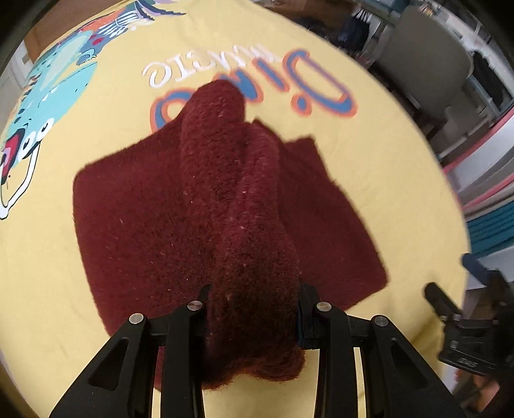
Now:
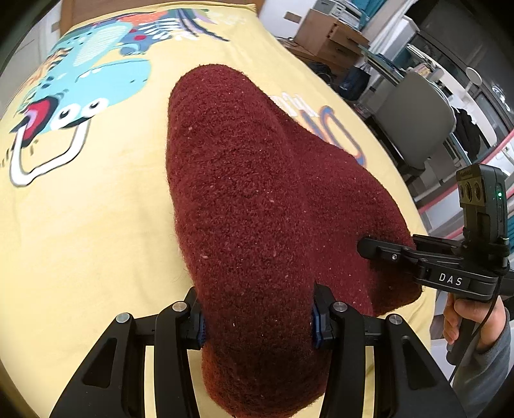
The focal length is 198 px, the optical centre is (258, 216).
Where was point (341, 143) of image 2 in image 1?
[314, 86]
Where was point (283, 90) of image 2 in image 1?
[237, 44]
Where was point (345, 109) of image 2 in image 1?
[328, 51]
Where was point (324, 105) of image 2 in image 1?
[295, 48]
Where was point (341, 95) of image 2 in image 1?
[341, 46]
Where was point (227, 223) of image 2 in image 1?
moved
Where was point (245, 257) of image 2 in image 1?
moved
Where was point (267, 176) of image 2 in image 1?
moved
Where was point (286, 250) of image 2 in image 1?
moved
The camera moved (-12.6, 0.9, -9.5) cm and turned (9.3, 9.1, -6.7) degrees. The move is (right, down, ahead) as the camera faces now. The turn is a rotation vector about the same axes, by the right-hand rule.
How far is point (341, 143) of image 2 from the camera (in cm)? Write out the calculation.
Same point in image 1: (314, 86)
Lens distortion: too large to triangulate
Depth ≈ 41.6 cm
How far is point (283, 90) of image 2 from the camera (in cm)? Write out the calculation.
Same point in image 1: (237, 44)
Lens distortion: too large to triangulate
Depth ≈ 45.6 cm
